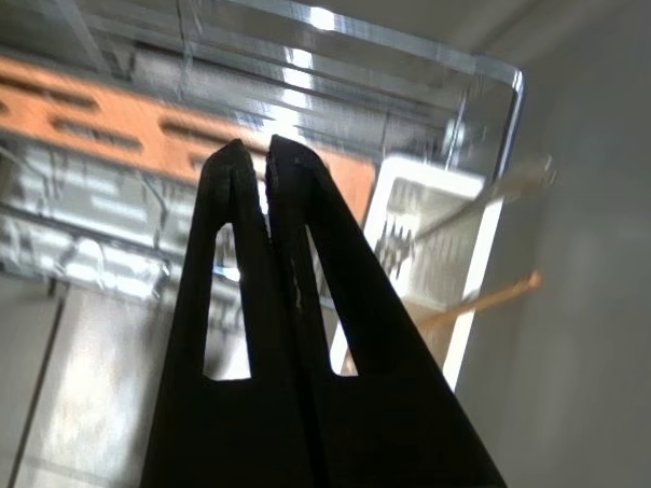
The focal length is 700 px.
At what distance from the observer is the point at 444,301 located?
18.49 inches

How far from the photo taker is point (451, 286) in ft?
1.545

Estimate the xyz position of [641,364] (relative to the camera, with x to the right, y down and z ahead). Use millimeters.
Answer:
(129, 50, 321)

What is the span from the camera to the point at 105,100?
17.34 inches

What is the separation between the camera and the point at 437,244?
472mm

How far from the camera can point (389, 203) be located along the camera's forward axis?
462mm

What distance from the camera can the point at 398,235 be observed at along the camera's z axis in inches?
18.61

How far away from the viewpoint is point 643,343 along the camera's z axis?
0.323 m

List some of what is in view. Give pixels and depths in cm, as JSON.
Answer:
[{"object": "utensil cup", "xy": [438, 239], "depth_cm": 47.2}, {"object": "light-wood chopstick", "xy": [479, 303], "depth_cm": 47.1}, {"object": "wooden block", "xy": [28, 103], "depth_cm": 43.4}]

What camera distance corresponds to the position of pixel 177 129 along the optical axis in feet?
1.470
